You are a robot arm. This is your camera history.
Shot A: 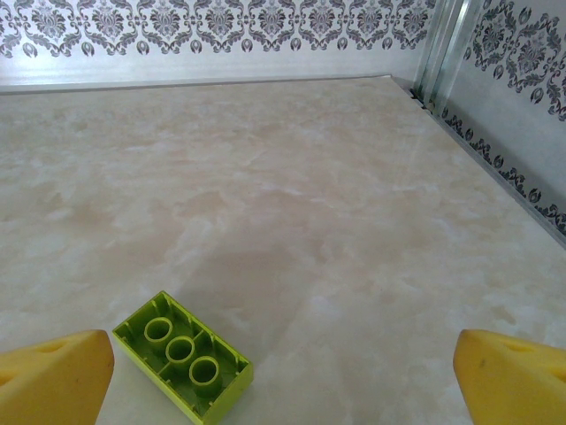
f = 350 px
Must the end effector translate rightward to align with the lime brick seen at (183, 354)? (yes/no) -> no
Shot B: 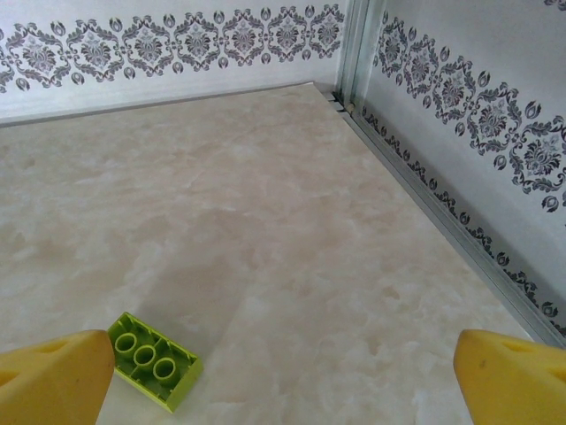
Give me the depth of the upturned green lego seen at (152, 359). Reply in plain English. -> The upturned green lego seen at (152, 359) is at a depth of 8.4 in.
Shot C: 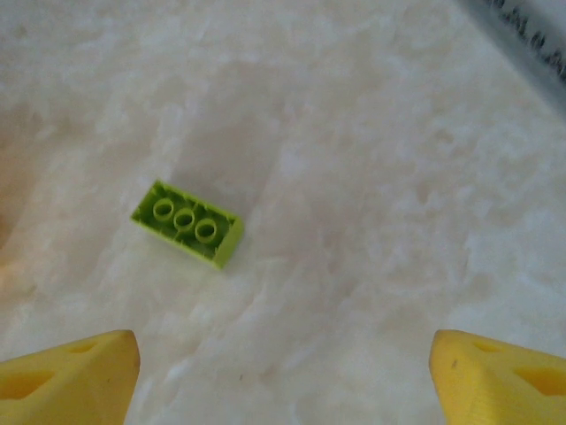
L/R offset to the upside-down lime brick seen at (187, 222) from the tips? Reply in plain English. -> The lateral move that lines the hand up with the upside-down lime brick seen at (187, 222) is 2.4 in left.
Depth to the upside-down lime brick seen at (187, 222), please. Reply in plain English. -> From the viewpoint of this photo, the upside-down lime brick seen at (187, 222) is 8.7 in away.
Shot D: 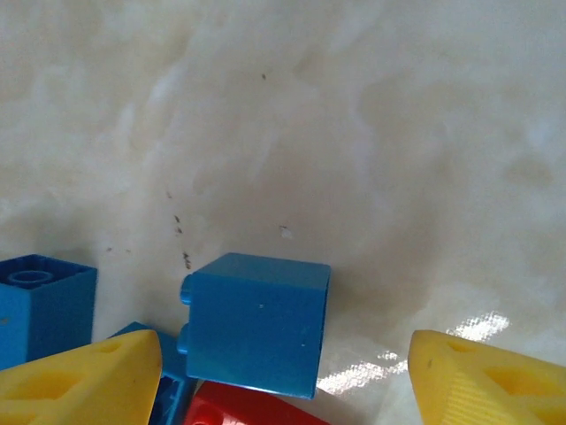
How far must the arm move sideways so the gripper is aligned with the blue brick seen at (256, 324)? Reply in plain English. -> The arm's lateral step to align the jaws with the blue brick seen at (256, 324) is 0.3 in left.
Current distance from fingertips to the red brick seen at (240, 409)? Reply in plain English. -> From the end effector fingertips to the red brick seen at (240, 409) it is 1.8 in.
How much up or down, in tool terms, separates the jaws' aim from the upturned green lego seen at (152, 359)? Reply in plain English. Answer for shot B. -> In the gripper's frame, the upturned green lego seen at (152, 359) sits relative to its pointing line, up or down, at 3.9 in down.
